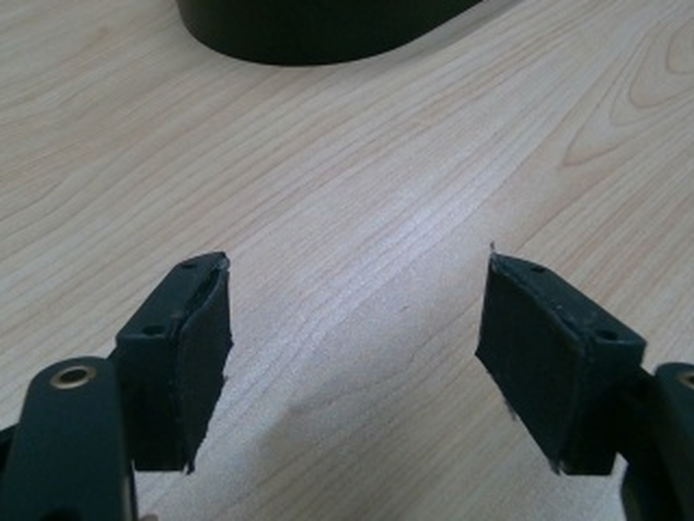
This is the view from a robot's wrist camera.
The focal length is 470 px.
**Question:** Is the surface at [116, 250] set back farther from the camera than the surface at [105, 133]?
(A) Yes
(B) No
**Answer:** (B) No

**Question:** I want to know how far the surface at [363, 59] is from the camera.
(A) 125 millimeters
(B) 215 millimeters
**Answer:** (B) 215 millimeters

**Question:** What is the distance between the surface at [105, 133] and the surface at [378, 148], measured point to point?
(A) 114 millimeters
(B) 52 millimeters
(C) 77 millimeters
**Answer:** (A) 114 millimeters

